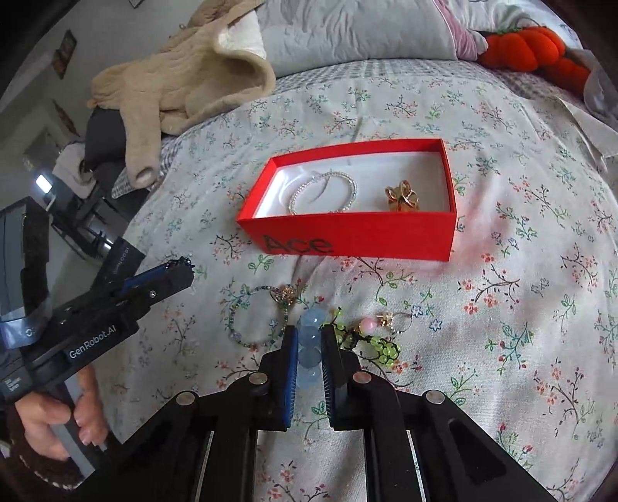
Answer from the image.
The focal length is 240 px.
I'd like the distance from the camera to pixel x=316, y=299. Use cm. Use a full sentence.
Looking through the camera, pixel x=316, y=299 is about 19.5 cm away.
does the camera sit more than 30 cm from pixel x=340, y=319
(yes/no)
No.
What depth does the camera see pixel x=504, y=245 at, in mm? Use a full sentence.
Looking through the camera, pixel x=504, y=245 is about 150 mm away.
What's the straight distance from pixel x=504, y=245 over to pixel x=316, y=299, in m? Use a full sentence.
The vector from pixel x=504, y=245 to pixel x=316, y=299 has a length of 0.170 m.
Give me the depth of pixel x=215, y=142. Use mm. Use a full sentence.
The camera sees pixel x=215, y=142 at a depth of 494 mm.
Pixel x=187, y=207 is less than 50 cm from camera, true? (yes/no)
Yes.
